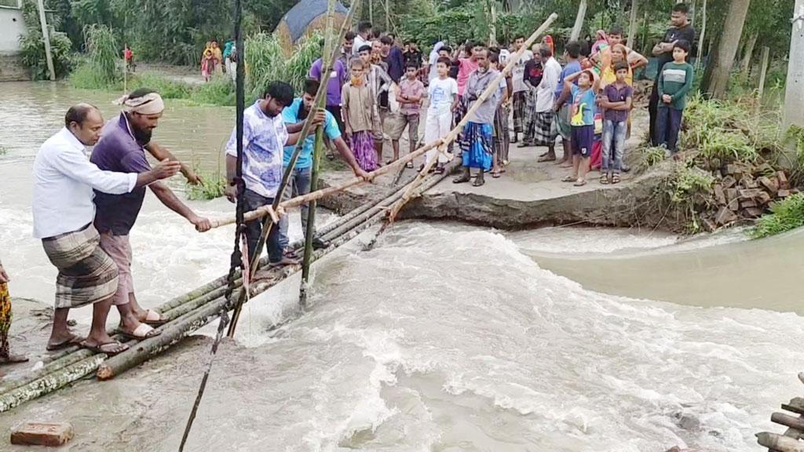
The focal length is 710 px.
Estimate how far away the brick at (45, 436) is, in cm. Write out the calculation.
Endpoints: (10, 433), (72, 435)
Real size ≈ 29.5 cm
Size in pixels = √((72 - 10)² + (435 - 433)²) = 62 px
Depth = focal length × real size / size in pixels = 710 × 29.5 / 62 = 337.8 cm
